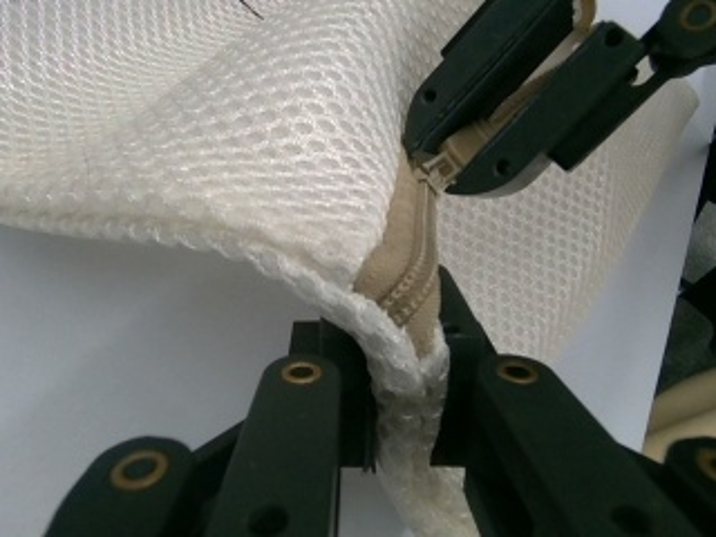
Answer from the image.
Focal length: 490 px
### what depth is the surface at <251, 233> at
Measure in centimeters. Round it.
7cm

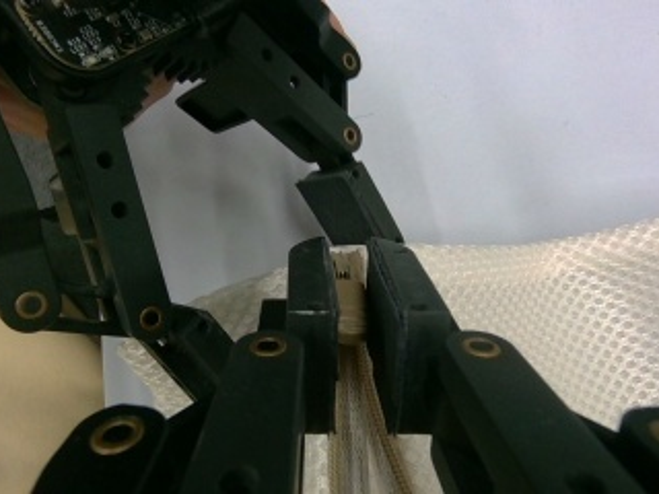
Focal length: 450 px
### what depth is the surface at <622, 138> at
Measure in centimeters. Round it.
20cm

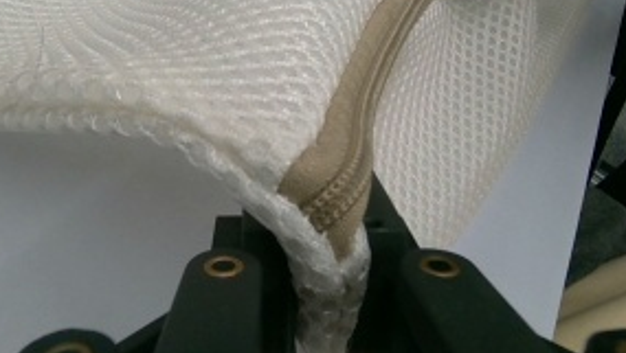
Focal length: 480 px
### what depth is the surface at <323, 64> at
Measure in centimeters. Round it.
9cm

